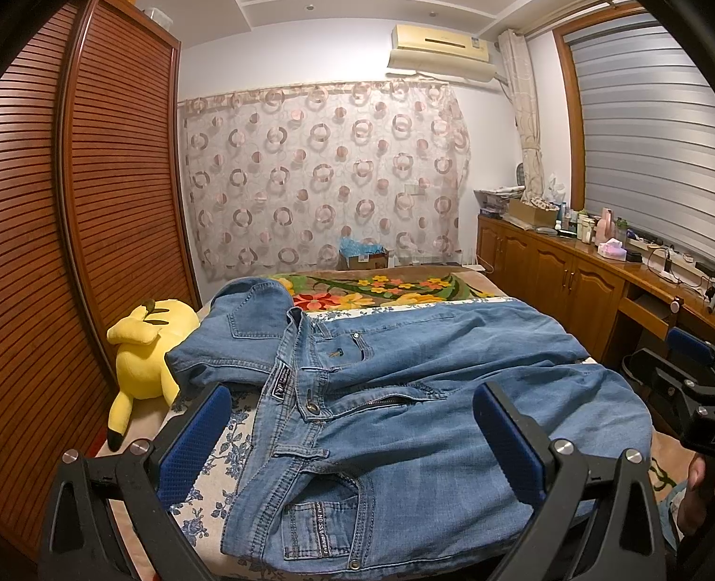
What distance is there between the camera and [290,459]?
0.23m

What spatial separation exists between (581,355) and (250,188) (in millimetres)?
2177

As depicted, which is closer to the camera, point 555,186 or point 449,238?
point 555,186

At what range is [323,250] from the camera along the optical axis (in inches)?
87.64

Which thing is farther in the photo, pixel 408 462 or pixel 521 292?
pixel 521 292

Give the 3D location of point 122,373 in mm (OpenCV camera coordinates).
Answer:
(-568, 191, 518)

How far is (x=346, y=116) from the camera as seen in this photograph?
1904 mm

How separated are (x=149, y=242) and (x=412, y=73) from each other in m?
2.13

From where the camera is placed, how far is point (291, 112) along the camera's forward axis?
72.57 inches

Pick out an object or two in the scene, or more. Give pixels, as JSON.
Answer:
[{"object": "bed", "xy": [208, 465]}]

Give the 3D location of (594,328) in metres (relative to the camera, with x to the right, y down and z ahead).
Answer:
(1.224, 0.176, 1.140)

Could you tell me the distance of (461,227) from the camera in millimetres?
2277

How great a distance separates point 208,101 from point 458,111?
6.370 feet

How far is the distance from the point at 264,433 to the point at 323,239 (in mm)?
2004

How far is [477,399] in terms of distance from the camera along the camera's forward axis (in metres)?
0.10

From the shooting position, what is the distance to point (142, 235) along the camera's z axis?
0.86 m

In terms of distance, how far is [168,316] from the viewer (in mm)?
734

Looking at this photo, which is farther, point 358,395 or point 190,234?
point 190,234
